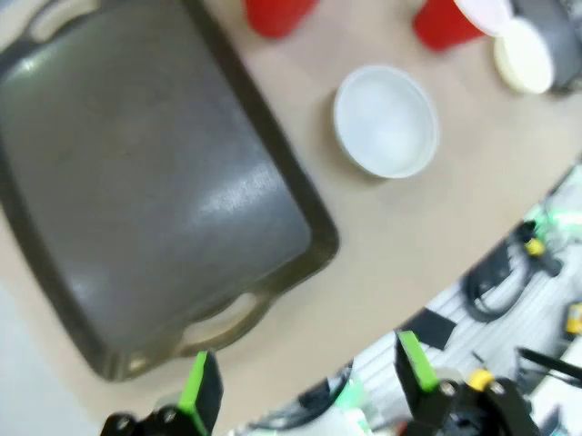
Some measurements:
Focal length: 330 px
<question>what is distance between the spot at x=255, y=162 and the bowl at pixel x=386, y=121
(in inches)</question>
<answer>Just about 5.9 inches.</answer>
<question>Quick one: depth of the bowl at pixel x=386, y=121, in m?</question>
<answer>Roughly 0.332 metres from the viewpoint.</answer>
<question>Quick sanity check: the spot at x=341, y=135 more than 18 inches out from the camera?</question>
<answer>No</answer>
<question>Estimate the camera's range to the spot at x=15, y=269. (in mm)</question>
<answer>Depth: 252 millimetres.</answer>
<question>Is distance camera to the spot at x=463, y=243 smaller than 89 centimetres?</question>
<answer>Yes</answer>
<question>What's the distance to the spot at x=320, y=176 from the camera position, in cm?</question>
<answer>34.4 centimetres.</answer>
